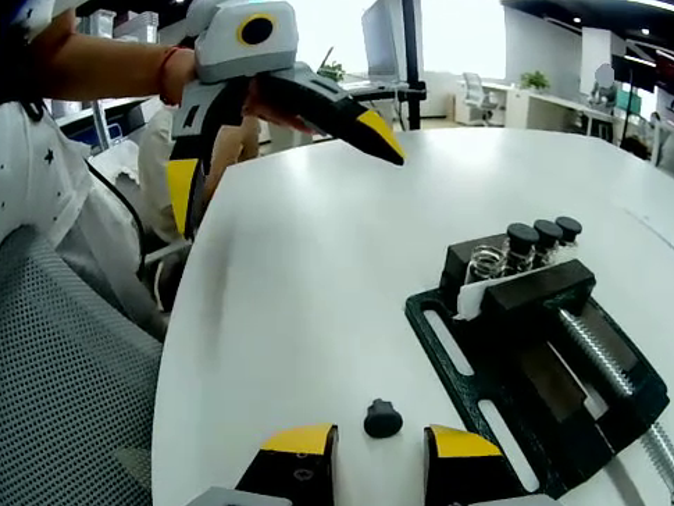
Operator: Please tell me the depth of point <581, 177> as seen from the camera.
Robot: 14.7 in.
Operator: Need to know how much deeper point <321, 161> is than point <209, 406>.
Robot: 13.6 in.
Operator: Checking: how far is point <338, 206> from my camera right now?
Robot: 13.3 in.
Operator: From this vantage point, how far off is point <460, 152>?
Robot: 18.8 in.
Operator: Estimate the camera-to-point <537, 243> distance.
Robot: 5.6 in.
